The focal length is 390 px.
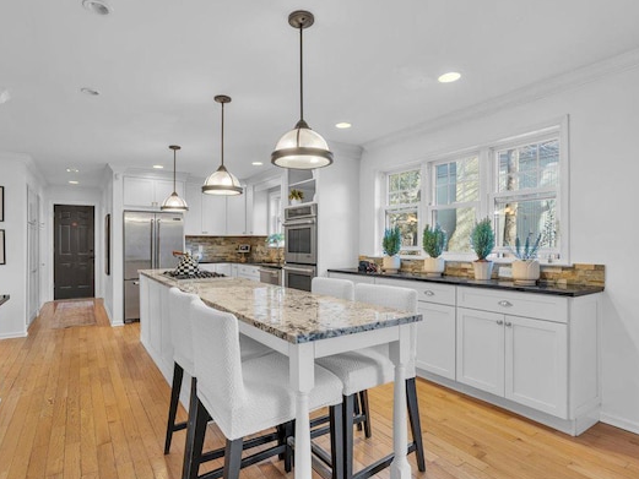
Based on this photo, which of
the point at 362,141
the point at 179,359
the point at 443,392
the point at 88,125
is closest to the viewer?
the point at 179,359

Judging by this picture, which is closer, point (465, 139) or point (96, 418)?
point (96, 418)

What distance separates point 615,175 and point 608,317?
3.22 feet

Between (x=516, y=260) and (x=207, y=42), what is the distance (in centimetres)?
279

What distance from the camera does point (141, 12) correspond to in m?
2.04

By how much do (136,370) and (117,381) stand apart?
298mm

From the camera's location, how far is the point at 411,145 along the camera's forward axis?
14.0ft

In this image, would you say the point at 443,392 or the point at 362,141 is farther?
the point at 362,141

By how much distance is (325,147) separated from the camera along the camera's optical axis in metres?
2.13

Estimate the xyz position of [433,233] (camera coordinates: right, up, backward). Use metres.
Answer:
(1.11, 0.06, -3.84)

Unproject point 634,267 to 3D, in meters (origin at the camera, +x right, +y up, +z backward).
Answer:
(2.08, -0.19, -2.66)

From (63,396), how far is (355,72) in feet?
11.2

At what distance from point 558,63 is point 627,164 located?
0.83 m

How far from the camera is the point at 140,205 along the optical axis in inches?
234

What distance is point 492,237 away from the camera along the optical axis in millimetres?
3395

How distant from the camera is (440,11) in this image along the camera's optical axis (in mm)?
2116

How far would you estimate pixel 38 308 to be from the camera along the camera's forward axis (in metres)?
6.47

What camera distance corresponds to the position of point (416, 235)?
14.3ft

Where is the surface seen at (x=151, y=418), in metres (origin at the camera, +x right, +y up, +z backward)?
(-1.21, -1.29, -2.69)

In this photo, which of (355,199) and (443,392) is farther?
(355,199)

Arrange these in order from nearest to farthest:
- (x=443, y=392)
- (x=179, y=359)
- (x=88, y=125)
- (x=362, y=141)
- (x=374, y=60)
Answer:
(x=179, y=359)
(x=374, y=60)
(x=443, y=392)
(x=88, y=125)
(x=362, y=141)

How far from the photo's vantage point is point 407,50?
252cm

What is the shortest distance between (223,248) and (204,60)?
207 inches
